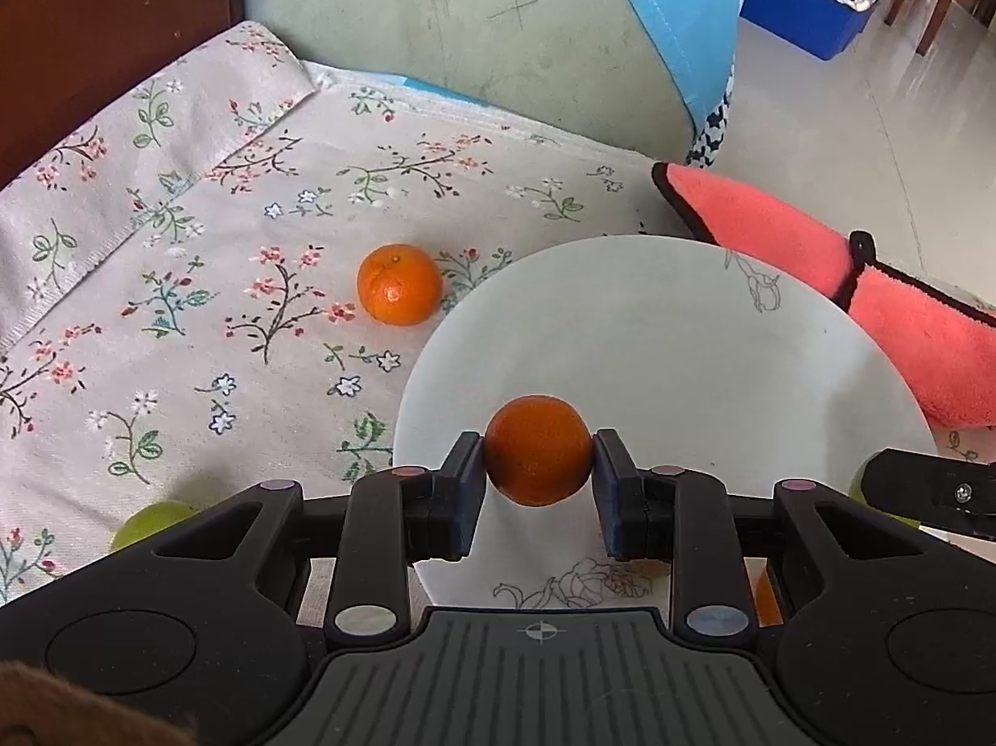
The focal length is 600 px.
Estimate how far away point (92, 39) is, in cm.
21.9
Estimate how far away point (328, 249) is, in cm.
24.7
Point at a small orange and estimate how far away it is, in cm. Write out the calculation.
Location: (537, 450)
Opposite edges: (534, 394), (543, 506)
Size in the image = √((543 − 534)² + (506 − 394)²) = 112 px
Actual size ≈ 2.7 cm
Distance from the camera = focal length × actual size / size in the image = 600 × 2.7 / 112 = 14.5 cm
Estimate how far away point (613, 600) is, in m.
0.17
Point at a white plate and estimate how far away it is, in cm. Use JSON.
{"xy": [704, 325], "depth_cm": 24.1}
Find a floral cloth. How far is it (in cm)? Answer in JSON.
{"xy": [141, 269], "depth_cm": 22.1}
